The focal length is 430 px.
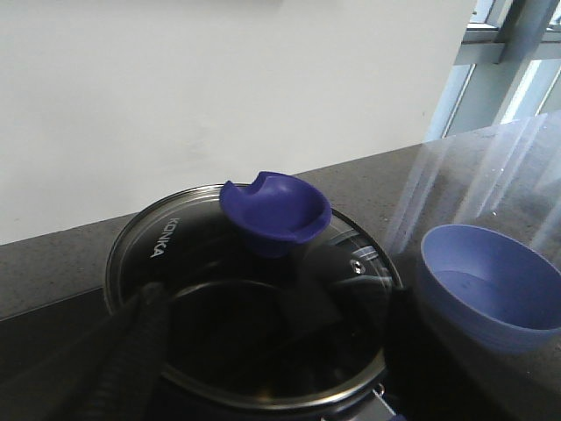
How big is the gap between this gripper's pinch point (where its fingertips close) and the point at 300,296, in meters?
0.119

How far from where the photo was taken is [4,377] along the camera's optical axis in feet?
1.045

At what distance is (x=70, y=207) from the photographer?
1.484ft

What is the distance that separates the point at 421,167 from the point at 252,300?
57.5 cm

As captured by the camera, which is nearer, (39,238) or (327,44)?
(39,238)

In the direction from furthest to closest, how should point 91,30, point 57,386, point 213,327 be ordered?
point 91,30 → point 213,327 → point 57,386

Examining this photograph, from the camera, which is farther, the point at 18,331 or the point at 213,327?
the point at 18,331

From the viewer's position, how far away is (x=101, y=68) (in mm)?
397

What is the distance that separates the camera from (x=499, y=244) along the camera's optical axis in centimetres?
47.7

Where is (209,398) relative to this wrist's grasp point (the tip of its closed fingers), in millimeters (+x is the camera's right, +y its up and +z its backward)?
(-29, -52, -65)

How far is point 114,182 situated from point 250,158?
177mm

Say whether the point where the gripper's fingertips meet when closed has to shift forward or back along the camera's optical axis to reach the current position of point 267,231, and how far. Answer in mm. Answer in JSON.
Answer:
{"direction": "forward", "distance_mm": 94}

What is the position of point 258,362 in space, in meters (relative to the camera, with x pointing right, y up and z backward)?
(-0.010, -0.076, -0.195)

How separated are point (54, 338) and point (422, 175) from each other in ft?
1.853

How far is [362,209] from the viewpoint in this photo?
59.4cm

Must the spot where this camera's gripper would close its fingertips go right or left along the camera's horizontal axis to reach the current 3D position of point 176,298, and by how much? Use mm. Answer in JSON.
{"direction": "left", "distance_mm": 52}

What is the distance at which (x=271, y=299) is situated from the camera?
0.744 ft

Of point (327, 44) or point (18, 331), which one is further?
point (327, 44)

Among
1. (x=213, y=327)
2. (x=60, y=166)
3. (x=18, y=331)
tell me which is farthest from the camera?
(x=60, y=166)

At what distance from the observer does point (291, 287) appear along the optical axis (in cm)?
23.7

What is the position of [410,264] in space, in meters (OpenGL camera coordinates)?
(0.153, -0.084, -0.512)

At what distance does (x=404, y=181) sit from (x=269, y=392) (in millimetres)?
548

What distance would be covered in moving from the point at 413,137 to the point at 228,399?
2.294 feet

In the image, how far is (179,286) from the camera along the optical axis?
226mm

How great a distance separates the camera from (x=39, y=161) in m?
0.406

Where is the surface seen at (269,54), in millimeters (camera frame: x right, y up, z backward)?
(-13, 160, -502)

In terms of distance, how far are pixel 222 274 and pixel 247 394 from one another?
0.070 meters
